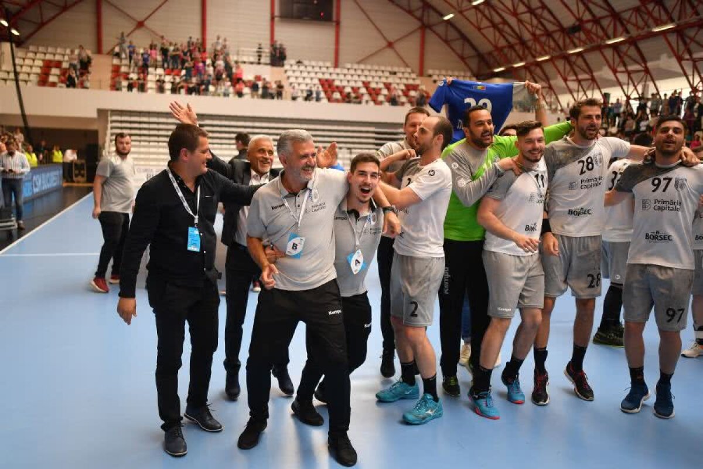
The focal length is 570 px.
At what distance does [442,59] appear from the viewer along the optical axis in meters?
30.8

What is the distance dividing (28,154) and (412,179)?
57.5ft

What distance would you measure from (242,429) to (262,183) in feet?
6.44

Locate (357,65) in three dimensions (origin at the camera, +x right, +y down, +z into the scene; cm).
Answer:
(31, -837, 2830)

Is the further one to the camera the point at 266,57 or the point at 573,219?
the point at 266,57

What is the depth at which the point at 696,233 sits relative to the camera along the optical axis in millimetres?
4887

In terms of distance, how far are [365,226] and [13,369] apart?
293cm

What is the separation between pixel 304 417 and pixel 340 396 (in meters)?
0.58

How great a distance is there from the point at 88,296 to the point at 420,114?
4369 mm

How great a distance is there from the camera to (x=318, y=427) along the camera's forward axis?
3.49 metres

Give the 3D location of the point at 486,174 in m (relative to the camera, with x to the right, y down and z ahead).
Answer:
(0.85, -0.38, 3.59)

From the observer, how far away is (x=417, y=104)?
23.6m

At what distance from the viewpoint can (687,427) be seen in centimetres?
365

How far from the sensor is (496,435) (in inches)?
136

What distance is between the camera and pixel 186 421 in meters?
3.54

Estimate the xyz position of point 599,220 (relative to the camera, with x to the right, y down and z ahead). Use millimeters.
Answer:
(1707, -95, 3918)

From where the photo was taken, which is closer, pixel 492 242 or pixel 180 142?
pixel 180 142

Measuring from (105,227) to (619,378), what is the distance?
5742 millimetres

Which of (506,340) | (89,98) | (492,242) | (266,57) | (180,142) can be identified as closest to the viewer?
(180,142)

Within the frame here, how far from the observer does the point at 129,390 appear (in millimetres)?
3957

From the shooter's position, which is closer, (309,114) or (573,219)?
(573,219)

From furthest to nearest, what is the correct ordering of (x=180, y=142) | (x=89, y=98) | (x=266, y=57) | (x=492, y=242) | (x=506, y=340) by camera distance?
(x=266, y=57) > (x=89, y=98) > (x=506, y=340) > (x=492, y=242) > (x=180, y=142)

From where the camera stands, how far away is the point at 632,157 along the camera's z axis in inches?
166
